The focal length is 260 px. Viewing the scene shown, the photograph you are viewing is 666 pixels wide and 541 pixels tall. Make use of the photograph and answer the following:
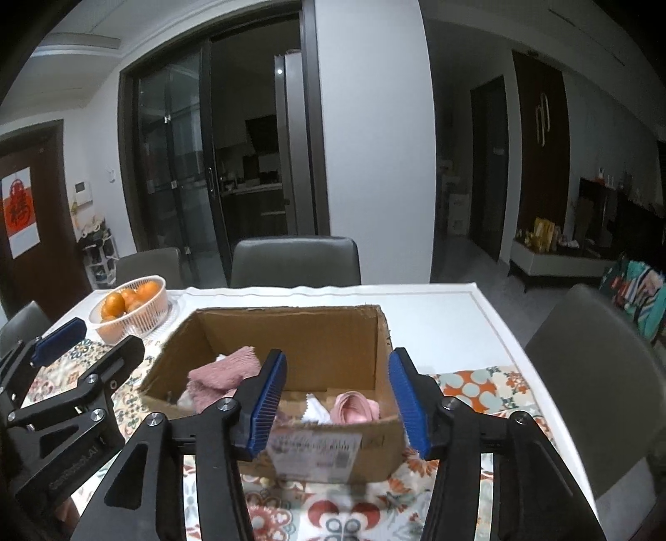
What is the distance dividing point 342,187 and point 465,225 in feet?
8.392

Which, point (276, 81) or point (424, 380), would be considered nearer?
point (424, 380)

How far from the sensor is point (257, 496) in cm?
20.9

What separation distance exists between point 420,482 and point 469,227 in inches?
139.83

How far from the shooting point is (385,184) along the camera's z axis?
4.135 feet

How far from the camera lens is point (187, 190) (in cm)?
147.2

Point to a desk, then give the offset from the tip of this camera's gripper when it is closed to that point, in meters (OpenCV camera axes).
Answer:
(441, 308), offset (0.226, 0.011, 0.395)

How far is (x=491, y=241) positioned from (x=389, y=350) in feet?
9.938

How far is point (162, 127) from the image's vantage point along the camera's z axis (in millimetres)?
1236

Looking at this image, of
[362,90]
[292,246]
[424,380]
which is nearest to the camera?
[424,380]

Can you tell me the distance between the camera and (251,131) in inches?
116.99

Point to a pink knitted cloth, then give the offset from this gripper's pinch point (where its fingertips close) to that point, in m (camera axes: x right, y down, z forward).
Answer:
[222,368], offset (-0.109, 0.042, 0.089)

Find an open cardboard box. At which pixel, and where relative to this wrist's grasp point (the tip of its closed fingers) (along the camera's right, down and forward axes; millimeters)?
(333,441), offset (-4, 77, 34)

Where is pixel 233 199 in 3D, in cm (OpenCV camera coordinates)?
(-143.0, -120.4, 322.5)

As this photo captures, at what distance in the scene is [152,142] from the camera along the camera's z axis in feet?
4.237

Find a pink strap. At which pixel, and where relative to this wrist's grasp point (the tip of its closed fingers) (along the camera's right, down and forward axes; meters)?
(354, 410), offset (0.018, 0.098, 0.127)

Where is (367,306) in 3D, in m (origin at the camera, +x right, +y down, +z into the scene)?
(0.034, 0.022, 0.277)

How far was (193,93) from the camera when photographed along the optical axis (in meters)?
1.129

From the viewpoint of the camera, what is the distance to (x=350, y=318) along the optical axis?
283 mm

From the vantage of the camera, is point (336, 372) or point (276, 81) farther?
point (276, 81)

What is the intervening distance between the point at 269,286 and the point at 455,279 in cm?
196.1
